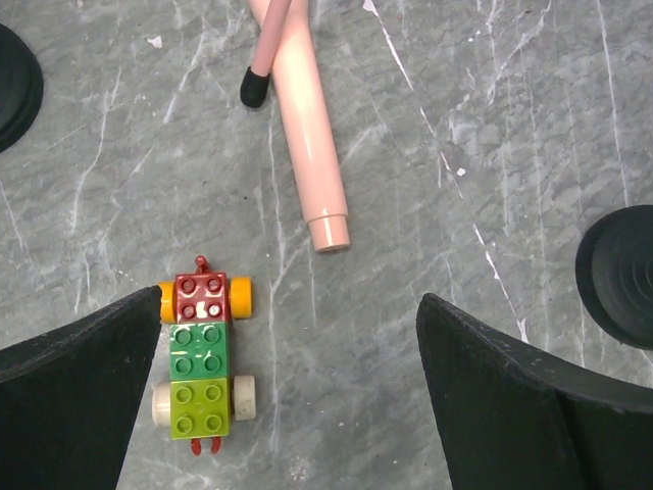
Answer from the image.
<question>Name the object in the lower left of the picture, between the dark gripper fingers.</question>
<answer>toy brick car</answer>
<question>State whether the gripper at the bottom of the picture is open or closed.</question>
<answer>open</answer>
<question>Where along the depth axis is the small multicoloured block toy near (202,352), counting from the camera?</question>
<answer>24.8 cm.</answer>
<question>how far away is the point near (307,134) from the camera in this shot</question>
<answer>30.5 cm.</answer>
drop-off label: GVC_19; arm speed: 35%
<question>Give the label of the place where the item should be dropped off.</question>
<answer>GVC_19</answer>
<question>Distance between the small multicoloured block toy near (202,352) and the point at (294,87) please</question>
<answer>18.9 cm.</answer>
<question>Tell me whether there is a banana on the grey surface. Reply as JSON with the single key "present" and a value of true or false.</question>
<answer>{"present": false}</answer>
